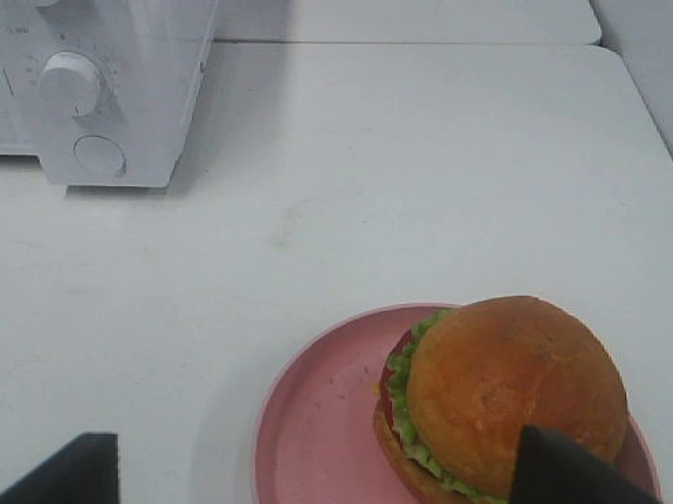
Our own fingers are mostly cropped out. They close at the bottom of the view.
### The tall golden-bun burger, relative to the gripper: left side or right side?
It's right for the tall golden-bun burger.

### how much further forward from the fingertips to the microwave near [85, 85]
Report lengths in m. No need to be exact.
Looks like 0.36 m.

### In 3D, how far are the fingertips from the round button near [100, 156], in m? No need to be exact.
That's about 0.43 m.

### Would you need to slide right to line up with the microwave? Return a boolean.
false

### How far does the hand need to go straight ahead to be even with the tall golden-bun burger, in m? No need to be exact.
Approximately 0.17 m.

